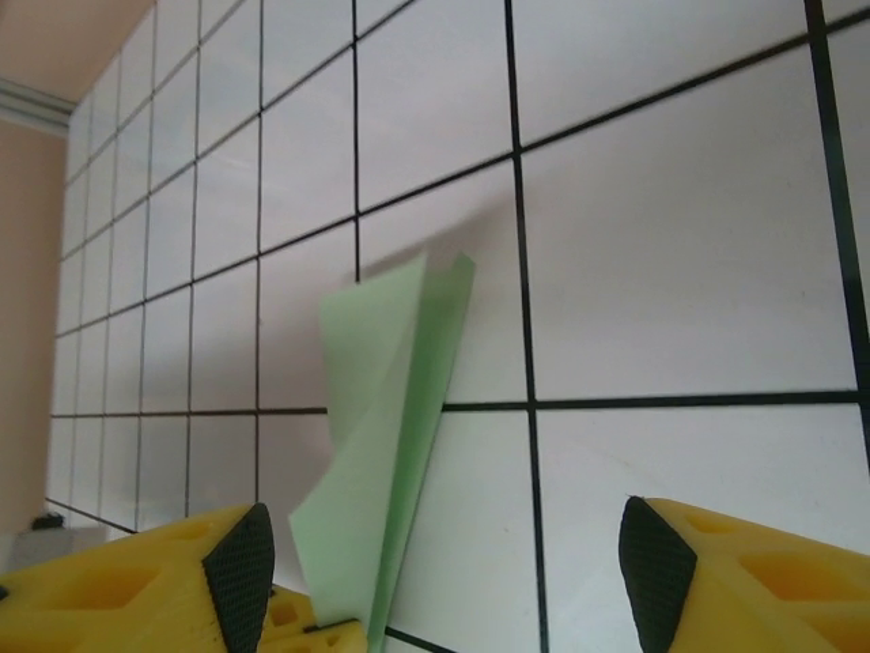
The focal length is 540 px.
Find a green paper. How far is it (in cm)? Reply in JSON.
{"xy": [390, 329], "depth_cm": 25.4}
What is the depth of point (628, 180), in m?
0.182
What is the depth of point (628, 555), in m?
0.090
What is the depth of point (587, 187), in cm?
19.2
